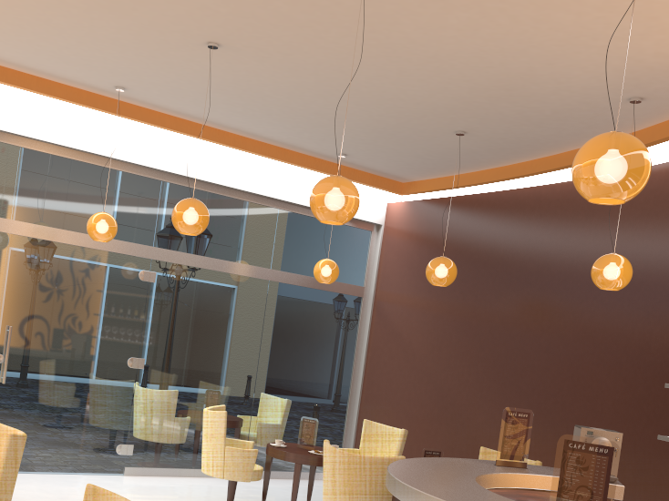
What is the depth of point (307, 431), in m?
8.424
